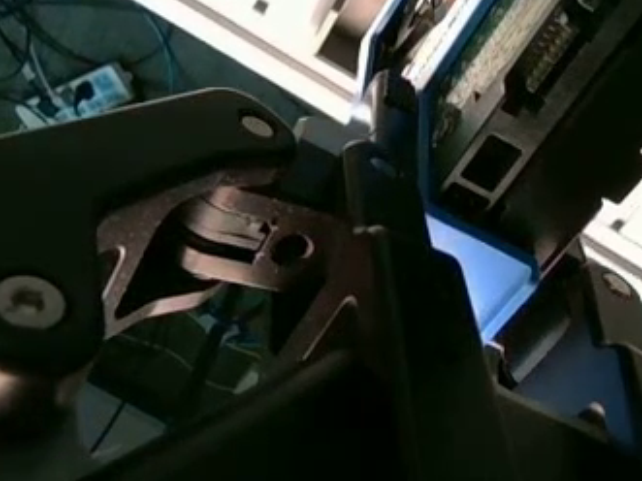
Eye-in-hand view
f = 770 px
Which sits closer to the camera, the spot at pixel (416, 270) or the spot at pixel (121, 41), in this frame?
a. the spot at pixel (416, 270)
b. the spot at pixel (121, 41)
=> a.
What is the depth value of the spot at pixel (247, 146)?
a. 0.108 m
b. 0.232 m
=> a.
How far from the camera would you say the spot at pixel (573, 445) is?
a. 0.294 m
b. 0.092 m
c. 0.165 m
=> b.
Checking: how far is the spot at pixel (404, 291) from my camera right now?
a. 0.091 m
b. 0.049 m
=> a.
